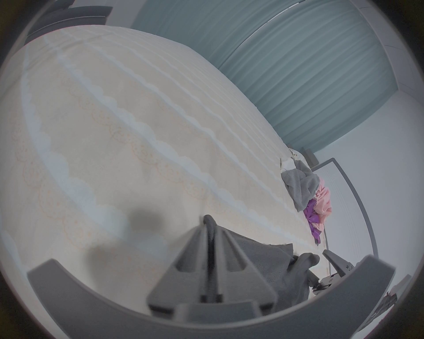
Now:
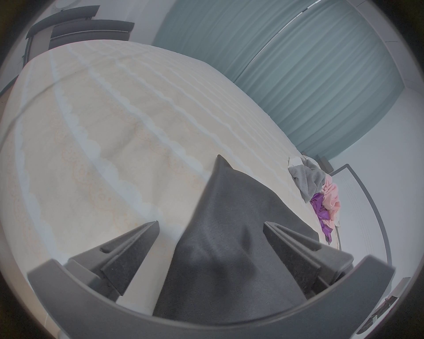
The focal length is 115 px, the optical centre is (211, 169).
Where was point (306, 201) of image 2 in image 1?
[299, 211]
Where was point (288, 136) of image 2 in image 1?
[274, 127]
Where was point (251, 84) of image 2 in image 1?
[237, 71]
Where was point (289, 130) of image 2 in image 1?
[276, 121]
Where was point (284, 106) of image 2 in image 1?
[272, 96]
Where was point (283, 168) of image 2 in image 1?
[277, 178]
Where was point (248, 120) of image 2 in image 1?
[236, 116]
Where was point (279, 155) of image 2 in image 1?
[272, 158]
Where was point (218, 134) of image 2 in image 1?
[194, 156]
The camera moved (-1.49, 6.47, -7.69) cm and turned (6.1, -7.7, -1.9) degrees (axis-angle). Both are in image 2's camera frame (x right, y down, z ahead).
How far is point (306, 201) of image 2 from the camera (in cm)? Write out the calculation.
Match in image 1: (299, 211)
Lens distortion: too large to triangulate
Depth by eye ≈ 33.3 cm
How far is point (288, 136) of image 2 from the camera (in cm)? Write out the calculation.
Match in image 1: (274, 127)
Lens distortion: too large to triangulate
Depth by eye ≈ 133.6 cm
